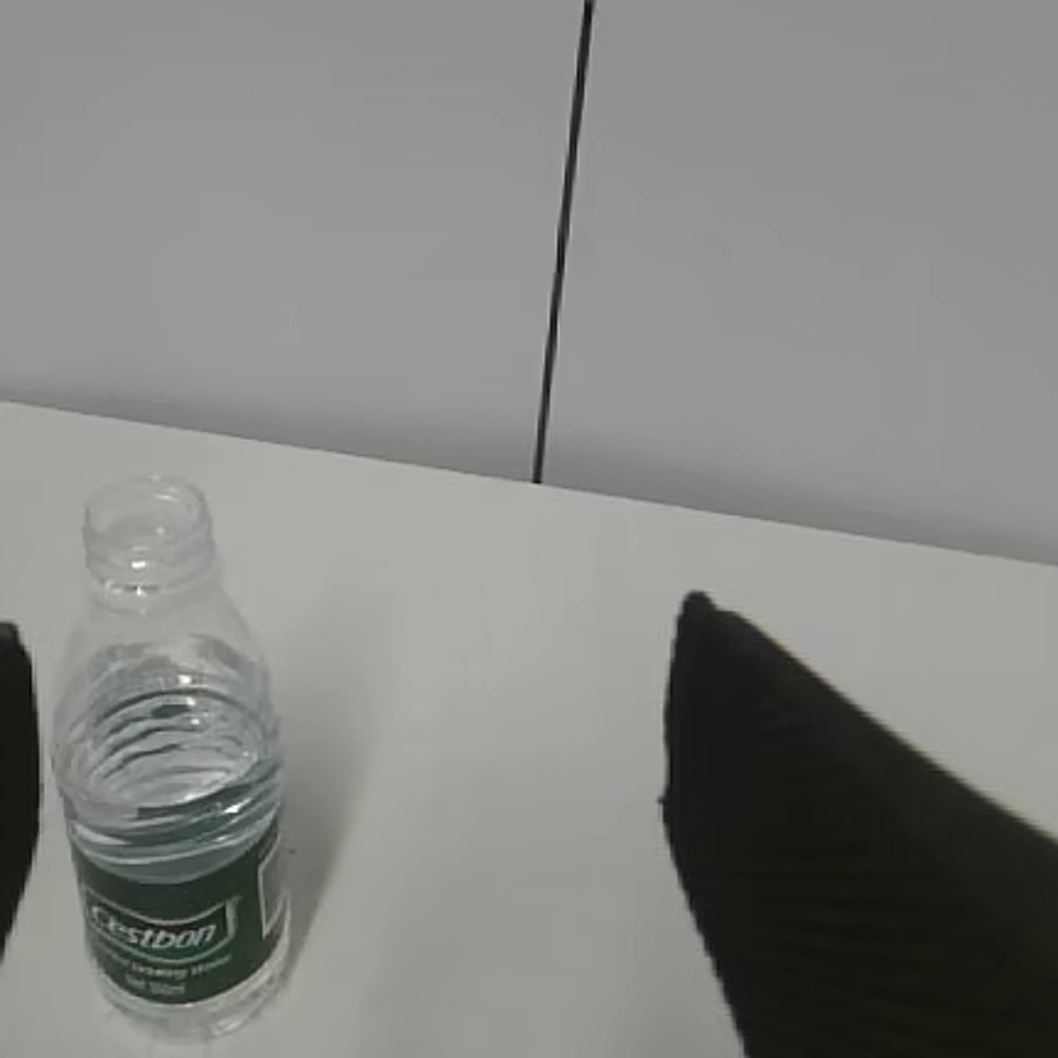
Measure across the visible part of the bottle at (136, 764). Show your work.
Real size ~ 5.6 cm
Edge pixels: (58, 777), (278, 741)
Size in pixels = sqrt((278 - 58)**2 + (777 - 741)**2) = 223 px
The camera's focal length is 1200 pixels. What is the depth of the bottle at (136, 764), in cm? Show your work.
Depth = focal length * real size / size in pixels = 1200 * 5.6 / 223 = 30.1 cm
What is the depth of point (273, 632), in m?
0.488
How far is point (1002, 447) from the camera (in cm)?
52.5
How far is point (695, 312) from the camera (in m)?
0.525
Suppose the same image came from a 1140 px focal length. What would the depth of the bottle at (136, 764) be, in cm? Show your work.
Depth = focal length * real size / size in pixels = 1140 * 5.6 / 223 = 28.6 cm
